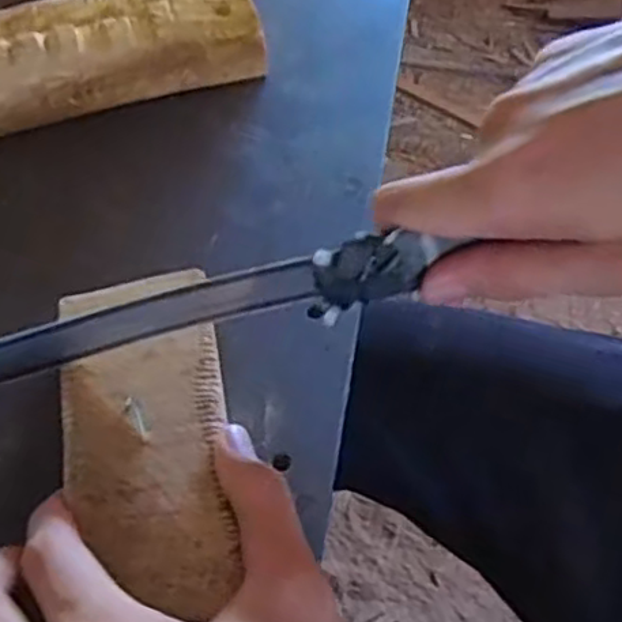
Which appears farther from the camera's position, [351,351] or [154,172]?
[154,172]

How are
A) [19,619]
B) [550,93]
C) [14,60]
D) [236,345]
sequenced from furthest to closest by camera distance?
[14,60]
[236,345]
[550,93]
[19,619]

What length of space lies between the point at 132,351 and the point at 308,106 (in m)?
0.189

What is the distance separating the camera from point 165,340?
0.971 ft

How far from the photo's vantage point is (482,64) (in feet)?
5.536

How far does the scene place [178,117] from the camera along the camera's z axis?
42.3 centimetres

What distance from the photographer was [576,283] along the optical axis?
0.818 ft

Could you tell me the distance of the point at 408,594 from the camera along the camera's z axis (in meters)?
1.028

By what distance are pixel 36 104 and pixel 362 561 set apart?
797 mm

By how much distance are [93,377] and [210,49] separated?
0.675 ft

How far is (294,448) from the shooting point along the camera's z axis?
30.3 centimetres

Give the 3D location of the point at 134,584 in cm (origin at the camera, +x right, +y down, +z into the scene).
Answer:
(-5.2, 8.1, 24.2)

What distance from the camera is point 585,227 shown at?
236mm

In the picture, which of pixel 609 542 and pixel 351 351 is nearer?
pixel 351 351

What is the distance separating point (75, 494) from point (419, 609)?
2.759 feet

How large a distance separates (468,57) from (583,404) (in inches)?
53.60

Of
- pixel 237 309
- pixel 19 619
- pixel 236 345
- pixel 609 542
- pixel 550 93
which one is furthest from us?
pixel 609 542

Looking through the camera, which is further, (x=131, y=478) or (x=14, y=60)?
(x=14, y=60)

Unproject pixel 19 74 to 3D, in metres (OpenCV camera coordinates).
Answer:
(-0.142, -0.115, 0.391)

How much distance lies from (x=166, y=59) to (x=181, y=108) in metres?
0.027

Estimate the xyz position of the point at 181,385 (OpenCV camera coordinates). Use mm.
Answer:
(-45, 26, 286)

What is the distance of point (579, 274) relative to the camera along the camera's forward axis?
247 millimetres

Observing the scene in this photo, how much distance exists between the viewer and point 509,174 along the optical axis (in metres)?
0.239
